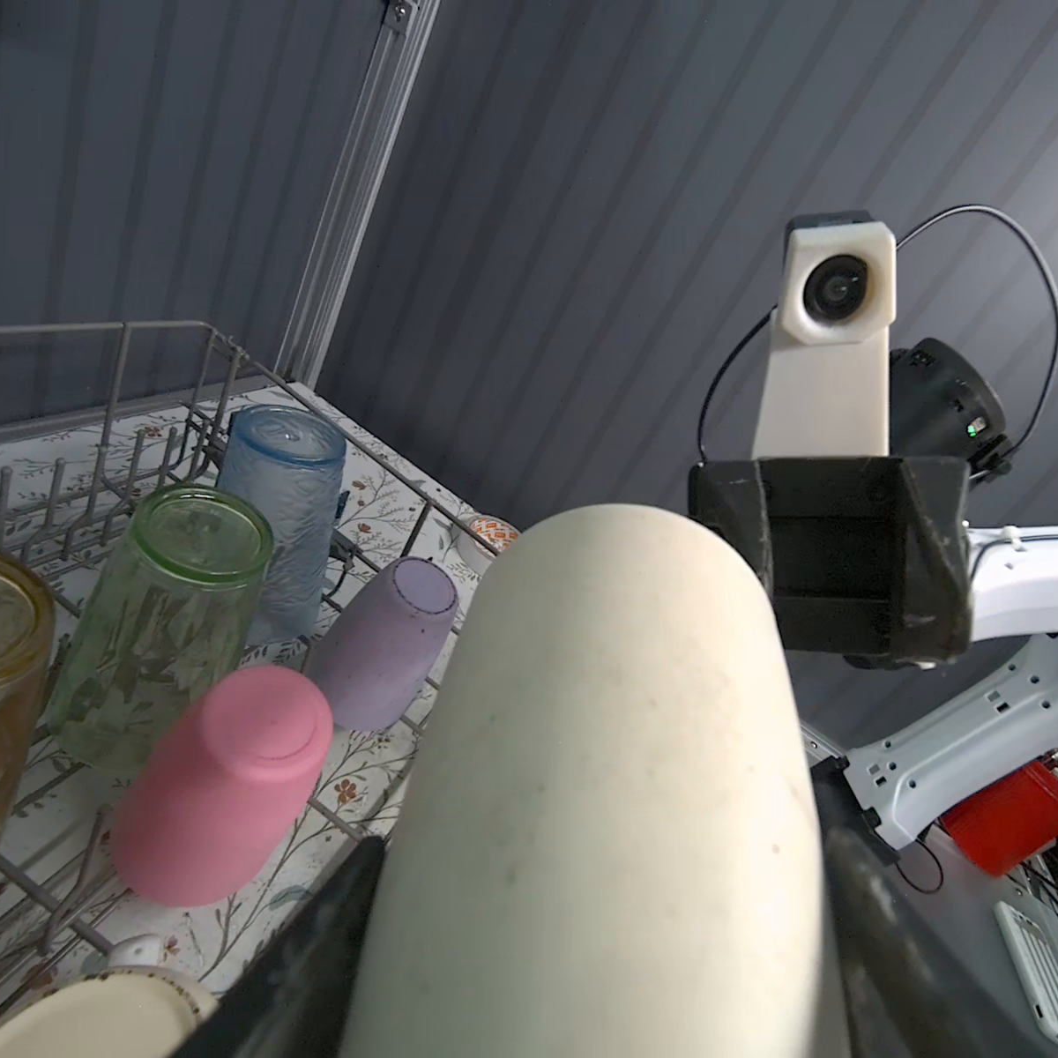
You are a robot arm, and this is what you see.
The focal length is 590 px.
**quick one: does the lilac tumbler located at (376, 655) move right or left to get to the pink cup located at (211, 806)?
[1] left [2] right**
1

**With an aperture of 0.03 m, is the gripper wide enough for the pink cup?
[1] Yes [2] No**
2

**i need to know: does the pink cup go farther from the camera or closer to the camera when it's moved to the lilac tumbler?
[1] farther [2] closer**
1

